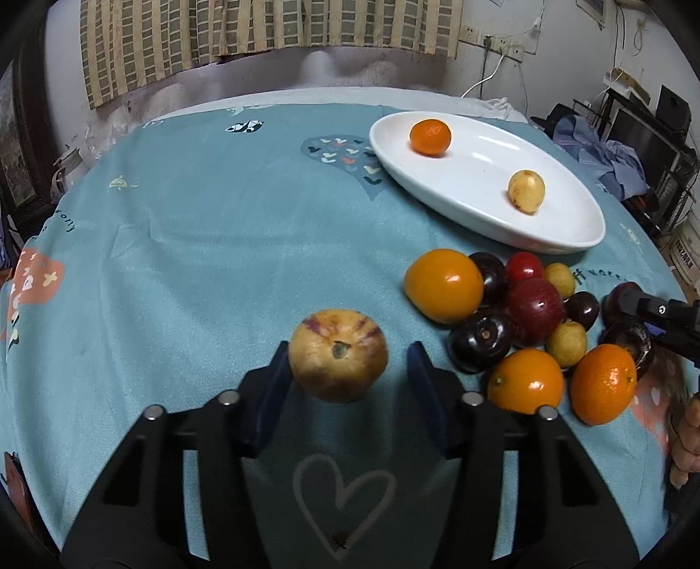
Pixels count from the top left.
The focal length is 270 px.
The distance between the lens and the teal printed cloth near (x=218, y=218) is 7 inches.
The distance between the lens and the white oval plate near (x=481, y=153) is 11 inches.
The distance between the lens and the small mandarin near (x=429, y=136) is 9 inches.
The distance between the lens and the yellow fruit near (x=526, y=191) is 7 inches.
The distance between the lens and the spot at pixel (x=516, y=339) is 5 inches.
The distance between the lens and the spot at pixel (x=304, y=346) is 4 inches.
